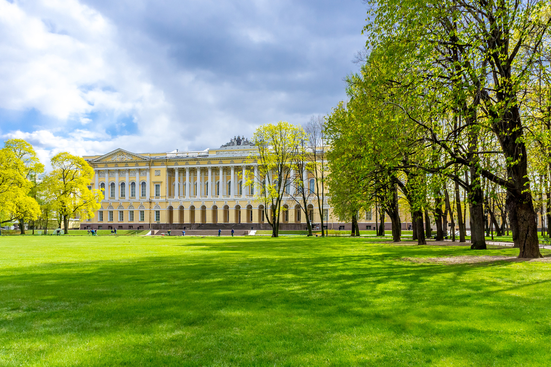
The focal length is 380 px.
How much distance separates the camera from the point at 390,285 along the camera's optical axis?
30.2 feet

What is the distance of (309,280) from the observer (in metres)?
10.1

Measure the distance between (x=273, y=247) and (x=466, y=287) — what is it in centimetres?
1607

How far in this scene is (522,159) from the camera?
14.7 meters

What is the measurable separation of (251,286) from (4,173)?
46611 mm

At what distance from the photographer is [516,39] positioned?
18.4 m

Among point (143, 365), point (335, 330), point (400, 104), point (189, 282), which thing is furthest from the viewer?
point (400, 104)

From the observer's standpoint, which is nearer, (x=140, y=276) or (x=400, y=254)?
(x=140, y=276)

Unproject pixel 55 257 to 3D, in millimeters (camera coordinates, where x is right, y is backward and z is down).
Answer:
(-10206, -17453, 3411)

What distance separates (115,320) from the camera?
6152 mm

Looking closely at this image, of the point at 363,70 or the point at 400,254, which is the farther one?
the point at 363,70

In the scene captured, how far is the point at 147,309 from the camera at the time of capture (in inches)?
269

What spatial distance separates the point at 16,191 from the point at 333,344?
4898 cm

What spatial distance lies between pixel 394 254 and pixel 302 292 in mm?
11018

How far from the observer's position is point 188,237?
48.4m

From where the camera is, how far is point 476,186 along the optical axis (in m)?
16.2

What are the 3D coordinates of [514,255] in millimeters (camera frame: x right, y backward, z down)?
(10529, -16594, 3194)

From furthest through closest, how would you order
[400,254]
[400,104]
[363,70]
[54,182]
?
[54,182] → [363,70] → [400,254] → [400,104]

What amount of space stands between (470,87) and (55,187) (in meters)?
57.4

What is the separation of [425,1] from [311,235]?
120ft

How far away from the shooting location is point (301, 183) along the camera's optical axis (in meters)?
43.6

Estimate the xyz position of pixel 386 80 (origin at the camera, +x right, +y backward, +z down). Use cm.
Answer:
(473, -1603, -440)

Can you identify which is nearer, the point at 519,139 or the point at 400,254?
the point at 519,139
